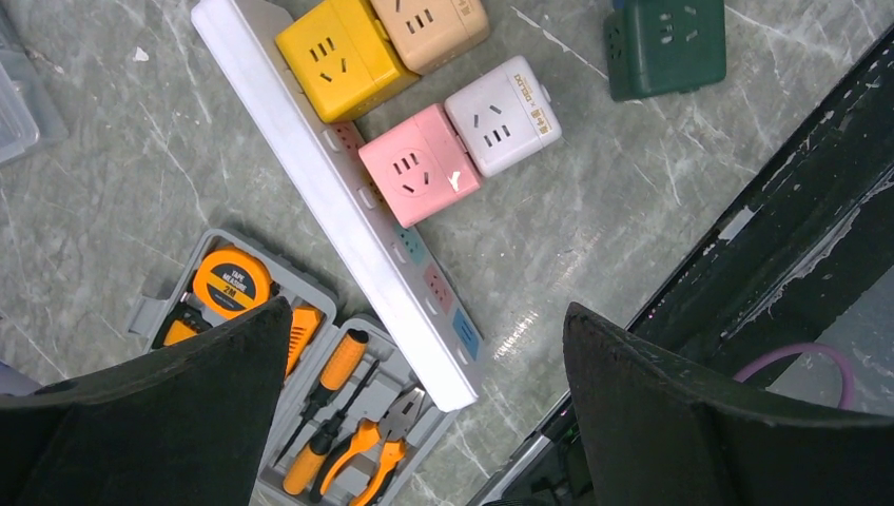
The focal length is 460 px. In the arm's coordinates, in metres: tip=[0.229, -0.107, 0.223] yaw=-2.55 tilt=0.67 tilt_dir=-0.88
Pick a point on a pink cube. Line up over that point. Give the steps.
Pink cube: pixel (418, 160)
Where the gripper would land: (460, 217)
Gap right in the image ~ -0.023 m
Gap up in the image ~ 0.044 m
Image right, in the arm's axes = (cos(yaw), sin(yaw)) = (cos(-2.55), sin(-2.55)) = (-0.830, -0.558)
Image up, in the arm's axes = (-sin(yaw), cos(yaw)) = (0.558, -0.830)
Move = gap right * image right + gap up * image up = -0.023 * (-0.830, -0.558) + 0.044 * (0.558, -0.830) = (0.044, -0.024) m
Target = tip + move = (0.229, -0.107) + (0.044, -0.024) = (0.273, -0.131) m
Length of the move = sqrt(0.044**2 + (-0.024)**2) = 0.050 m
Lined up before the move (within 0.02 m)? 0.050 >= 0.02, so no
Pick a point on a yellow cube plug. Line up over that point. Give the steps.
Yellow cube plug: pixel (336, 47)
Where the gripper would land: (460, 217)
Gap right in the image ~ -0.072 m
Gap up in the image ~ 0.110 m
Image right, in the arm's axes = (cos(yaw), sin(yaw)) = (cos(-2.55), sin(-2.55)) = (-0.830, -0.558)
Image up, in the arm's axes = (-sin(yaw), cos(yaw)) = (0.558, -0.830)
Move = gap right * image right + gap up * image up = -0.072 * (-0.830, -0.558) + 0.110 * (0.558, -0.830) = (0.121, -0.051) m
Target = tip + move = (0.229, -0.107) + (0.121, -0.051) = (0.350, -0.158) m
Length of the move = sqrt(0.121**2 + (-0.051)**2) = 0.131 m
Lined up before the move (within 0.02 m)? 0.131 >= 0.02, so no
